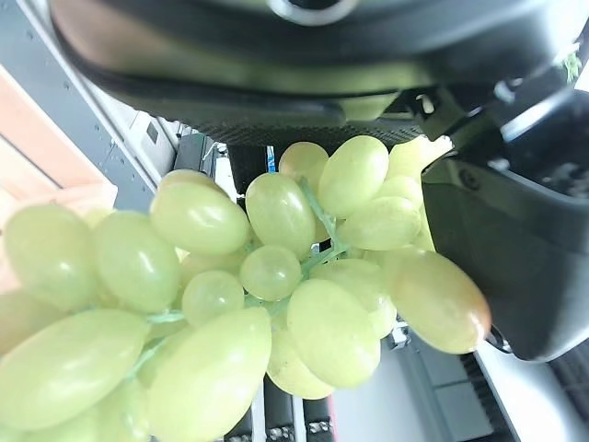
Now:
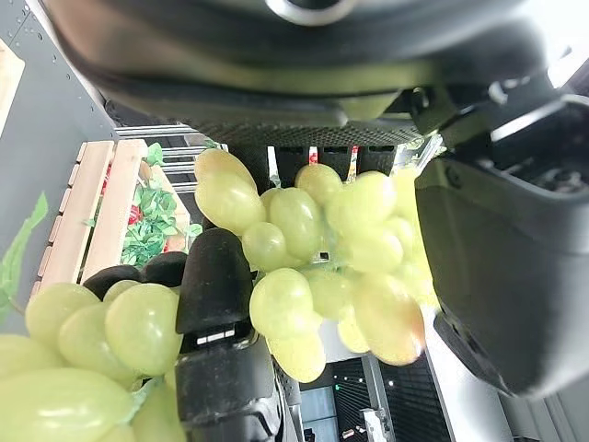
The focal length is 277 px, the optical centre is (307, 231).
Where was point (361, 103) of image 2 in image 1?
on the gripper
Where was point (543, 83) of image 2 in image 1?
on the gripper
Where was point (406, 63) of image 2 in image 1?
on the gripper
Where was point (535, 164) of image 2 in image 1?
on the gripper
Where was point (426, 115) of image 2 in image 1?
on the gripper
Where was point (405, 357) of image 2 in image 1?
moved
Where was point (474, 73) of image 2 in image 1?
on the gripper
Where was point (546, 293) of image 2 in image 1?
on the gripper
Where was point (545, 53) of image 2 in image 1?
on the gripper
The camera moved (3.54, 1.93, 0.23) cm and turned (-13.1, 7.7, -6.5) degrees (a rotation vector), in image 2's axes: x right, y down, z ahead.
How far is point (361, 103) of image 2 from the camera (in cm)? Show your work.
Same point in image 1: it moves with the camera, so can't triangulate
Depth ~ 5.5 cm
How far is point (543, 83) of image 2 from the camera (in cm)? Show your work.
Same point in image 1: it moves with the camera, so can't triangulate
Depth ~ 4.9 cm
